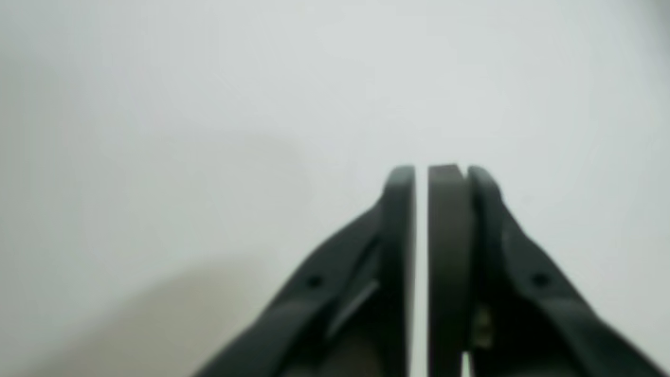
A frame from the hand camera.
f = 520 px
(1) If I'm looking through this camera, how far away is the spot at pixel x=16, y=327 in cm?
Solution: 24.4 cm
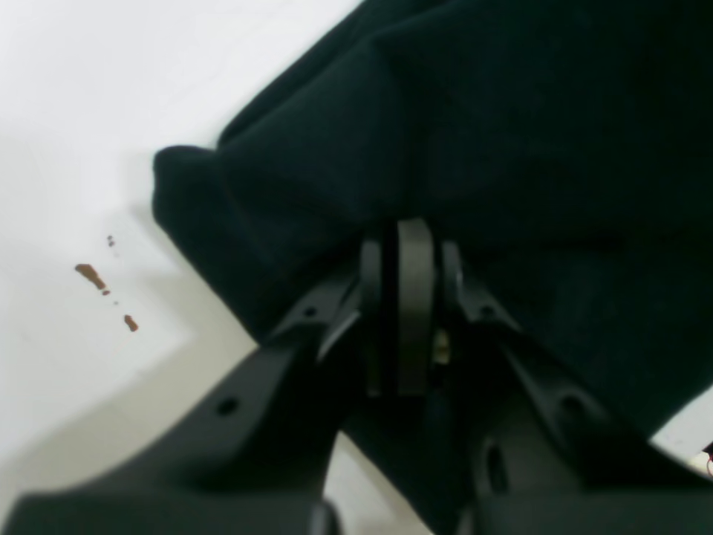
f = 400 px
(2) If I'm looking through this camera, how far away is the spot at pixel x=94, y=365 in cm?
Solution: 12.7 cm
